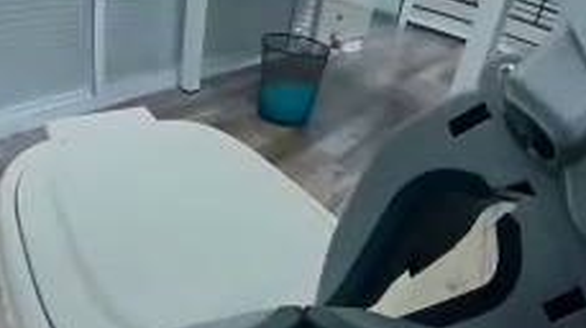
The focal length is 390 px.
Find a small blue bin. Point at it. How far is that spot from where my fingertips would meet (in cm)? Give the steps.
Where the fingertips would meet: pixel (331, 305), depth ~ 11.0 cm
Small blue bin: pixel (293, 78), depth ~ 129.4 cm
Ahead = object depth - fingertip depth = 129.4 - 11.0 = 118.4 cm
Right of the fingertips ~ -4.7 cm
Down from the fingertips ~ -21.8 cm
Distance = sqrt(ahead**2 + right**2 + down**2) = sqrt(118.4**2 + (-4.7)**2 + (-21.8)**2) = 120.5 cm
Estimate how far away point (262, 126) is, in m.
1.281
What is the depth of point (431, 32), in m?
3.742
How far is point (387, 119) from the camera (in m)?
1.549
